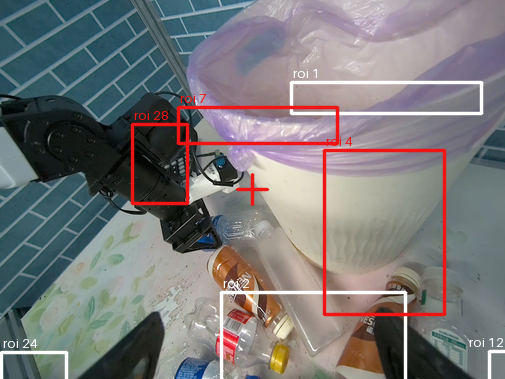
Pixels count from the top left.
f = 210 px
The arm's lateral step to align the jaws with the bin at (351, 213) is 7.3 centimetres right.
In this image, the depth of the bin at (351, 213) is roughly 17.7 centimetres.
